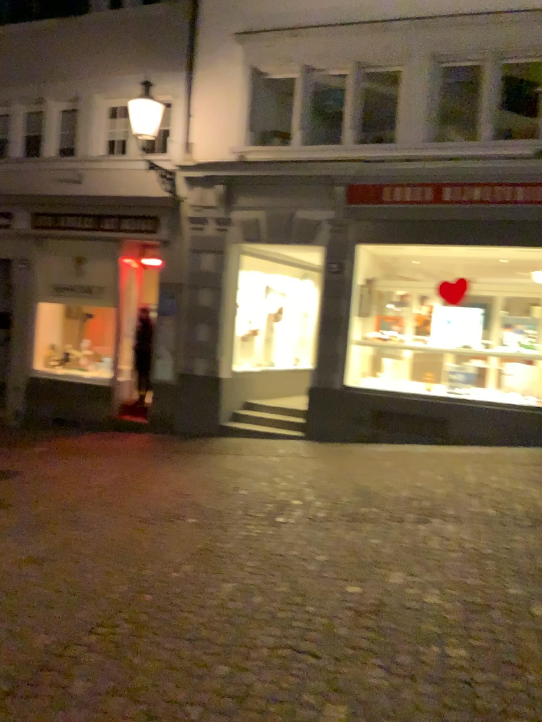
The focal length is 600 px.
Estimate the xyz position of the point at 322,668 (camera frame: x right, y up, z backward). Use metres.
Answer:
(0.22, -1.32, -2.53)

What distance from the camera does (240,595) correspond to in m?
3.31

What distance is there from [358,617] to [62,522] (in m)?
2.62

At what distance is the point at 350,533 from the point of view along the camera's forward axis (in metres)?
4.34

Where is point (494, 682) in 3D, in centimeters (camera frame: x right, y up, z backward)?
(88, -130, -238)

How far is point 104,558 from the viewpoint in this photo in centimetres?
395

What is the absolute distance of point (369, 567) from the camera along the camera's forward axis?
372 centimetres

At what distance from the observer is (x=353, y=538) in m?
4.23

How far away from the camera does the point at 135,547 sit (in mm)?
4133

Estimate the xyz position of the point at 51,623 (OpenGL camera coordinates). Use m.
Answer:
(-1.11, -1.37, -3.05)

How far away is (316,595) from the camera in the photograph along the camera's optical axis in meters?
3.29

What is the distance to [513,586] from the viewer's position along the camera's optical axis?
3.37 meters

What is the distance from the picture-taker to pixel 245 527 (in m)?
4.45

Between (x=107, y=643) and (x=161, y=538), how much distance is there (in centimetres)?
146
